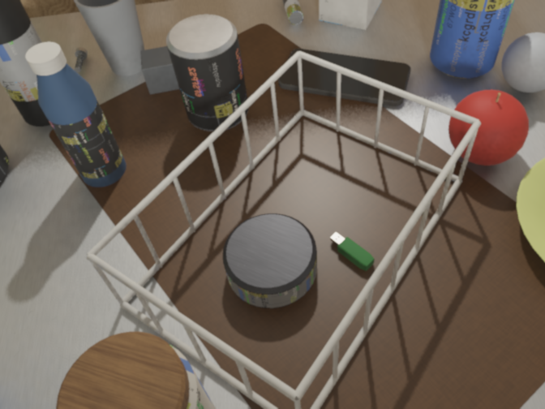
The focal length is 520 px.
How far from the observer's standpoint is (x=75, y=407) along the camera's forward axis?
0.285 m

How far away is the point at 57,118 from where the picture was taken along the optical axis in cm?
49.6

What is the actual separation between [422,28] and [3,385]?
0.631 meters

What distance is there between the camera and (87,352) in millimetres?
304

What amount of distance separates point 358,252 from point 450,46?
288mm

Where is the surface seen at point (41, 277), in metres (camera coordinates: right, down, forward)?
(-0.221, 0.070, 0.514)

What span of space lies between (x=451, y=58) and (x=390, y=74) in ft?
0.239

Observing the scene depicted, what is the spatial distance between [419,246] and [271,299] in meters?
0.151

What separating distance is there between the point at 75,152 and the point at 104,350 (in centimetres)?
28.4

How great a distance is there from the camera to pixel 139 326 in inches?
18.64

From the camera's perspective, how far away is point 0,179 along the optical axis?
1.921 feet

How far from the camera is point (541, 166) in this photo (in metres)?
0.519

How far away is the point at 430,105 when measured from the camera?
487 millimetres

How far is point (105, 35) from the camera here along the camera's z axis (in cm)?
63.3

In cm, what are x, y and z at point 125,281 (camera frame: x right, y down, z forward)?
(-11.0, 5.8, 39.9)

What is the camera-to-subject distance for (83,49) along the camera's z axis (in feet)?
2.328

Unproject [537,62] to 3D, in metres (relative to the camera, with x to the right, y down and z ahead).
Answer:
(0.290, -0.156, 0.562)

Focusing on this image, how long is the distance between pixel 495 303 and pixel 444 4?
13.24 inches
